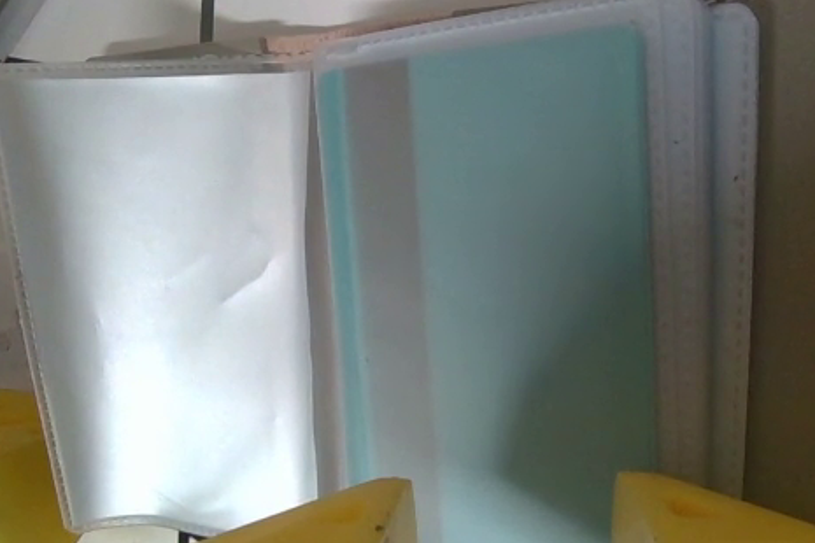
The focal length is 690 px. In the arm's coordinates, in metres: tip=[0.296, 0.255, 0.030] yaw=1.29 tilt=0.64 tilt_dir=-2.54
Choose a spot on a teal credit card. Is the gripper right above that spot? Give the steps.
Teal credit card: at (519, 268)
Where the gripper would land: (545, 487)
Offset right in the image ≈ -0.002 m
Offset up in the image ≈ 0.032 m
Image right, in the arm's axes = (cos(yaw), sin(yaw)) = (cos(1.29), sin(1.29)) = (0.277, 0.961)
Image up, in the arm's axes = (-sin(yaw), cos(yaw)) = (-0.961, 0.277)
Move = offset right * image right + offset up * image up = -0.002 * (0.277, 0.961) + 0.032 * (-0.961, 0.277) = (-0.031, 0.007) m
Target = tip + move = (0.296, 0.255) + (-0.031, 0.007) = (0.265, 0.262) m
Length of the move = sqrt((-0.031)^2 + 0.007^2) = 0.032 m
Lined up (within 0.02 m)? 0.032 >= 0.02, so no
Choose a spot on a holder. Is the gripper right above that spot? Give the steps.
Holder: at (800, 232)
Where the gripper would land: (545, 487)
Offset right in the image ≈ 0.034 m
Offset up in the image ≈ 0.037 m
Image right, in the arm's axes = (cos(yaw), sin(yaw)) = (cos(1.29), sin(1.29)) = (0.277, 0.961)
Image up, in the arm's axes = (-sin(yaw), cos(yaw)) = (-0.961, 0.277)
Move = offset right * image right + offset up * image up = 0.034 * (0.277, 0.961) + 0.037 * (-0.961, 0.277) = (-0.026, 0.043) m
Target = tip + move = (0.296, 0.255) + (-0.026, 0.043) = (0.270, 0.298) m
Length of the move = sqrt((-0.026)^2 + 0.043^2) = 0.050 m
Lined up (within 0.02 m)? 0.050 >= 0.02, so no
